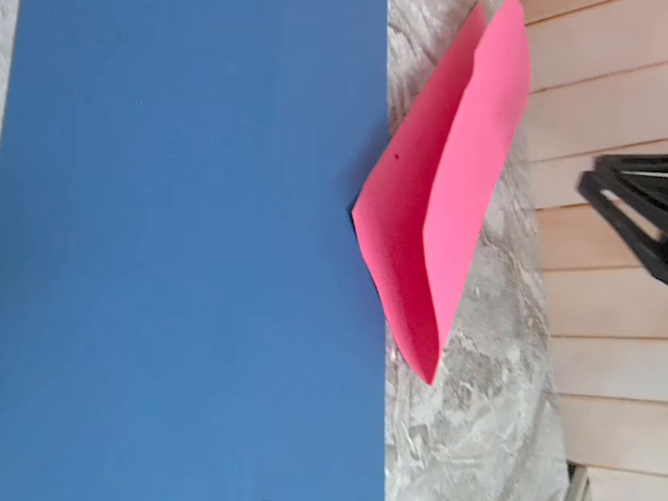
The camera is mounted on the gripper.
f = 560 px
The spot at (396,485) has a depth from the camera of 12 inches.
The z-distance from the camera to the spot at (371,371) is 11 inches.
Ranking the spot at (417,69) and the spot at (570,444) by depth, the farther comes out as the spot at (570,444).
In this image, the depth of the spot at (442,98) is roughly 14 inches.
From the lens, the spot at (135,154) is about 6 inches away.
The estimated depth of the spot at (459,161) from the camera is 14 inches.
